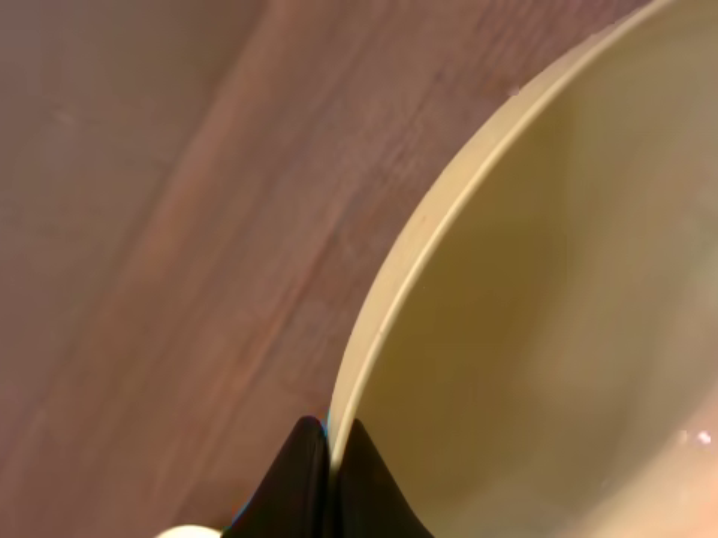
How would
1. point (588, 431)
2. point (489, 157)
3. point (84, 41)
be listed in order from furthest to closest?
point (84, 41)
point (588, 431)
point (489, 157)

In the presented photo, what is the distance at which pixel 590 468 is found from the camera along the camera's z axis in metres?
0.138

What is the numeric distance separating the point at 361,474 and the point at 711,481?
140 mm

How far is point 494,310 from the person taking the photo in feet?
0.341

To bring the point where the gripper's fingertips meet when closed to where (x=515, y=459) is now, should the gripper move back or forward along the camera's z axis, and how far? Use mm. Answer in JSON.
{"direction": "forward", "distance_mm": 30}

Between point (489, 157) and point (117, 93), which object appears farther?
point (117, 93)

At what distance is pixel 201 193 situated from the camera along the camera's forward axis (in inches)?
20.14

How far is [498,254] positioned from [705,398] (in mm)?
96

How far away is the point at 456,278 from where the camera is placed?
9.6 cm

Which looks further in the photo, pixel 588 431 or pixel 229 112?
pixel 229 112

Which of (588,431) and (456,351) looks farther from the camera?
(588,431)

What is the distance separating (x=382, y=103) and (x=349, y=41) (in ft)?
0.271

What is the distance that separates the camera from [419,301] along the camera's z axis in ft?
0.308

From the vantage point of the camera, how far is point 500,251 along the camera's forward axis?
98 mm

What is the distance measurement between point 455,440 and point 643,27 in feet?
0.296

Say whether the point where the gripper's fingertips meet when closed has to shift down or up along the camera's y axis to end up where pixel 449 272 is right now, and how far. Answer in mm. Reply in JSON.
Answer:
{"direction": "up", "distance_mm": 33}

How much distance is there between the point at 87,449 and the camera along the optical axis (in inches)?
21.45

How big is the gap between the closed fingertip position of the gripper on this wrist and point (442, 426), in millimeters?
29

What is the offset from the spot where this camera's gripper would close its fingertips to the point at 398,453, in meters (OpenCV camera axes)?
(0.015, 0.006, 0.012)

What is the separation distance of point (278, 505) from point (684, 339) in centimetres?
12.3

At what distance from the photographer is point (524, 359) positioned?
0.374ft

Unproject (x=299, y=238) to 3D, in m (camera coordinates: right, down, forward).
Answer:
(-0.050, -0.026, 0.407)

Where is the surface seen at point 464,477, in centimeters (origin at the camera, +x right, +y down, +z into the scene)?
(2.5, 5.1, 11.9)

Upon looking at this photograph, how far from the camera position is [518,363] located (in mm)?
114

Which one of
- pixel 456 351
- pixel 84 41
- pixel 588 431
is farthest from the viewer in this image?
pixel 84 41

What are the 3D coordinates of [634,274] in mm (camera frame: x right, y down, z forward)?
(66, 1, 120)

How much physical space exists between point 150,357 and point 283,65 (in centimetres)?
33.2
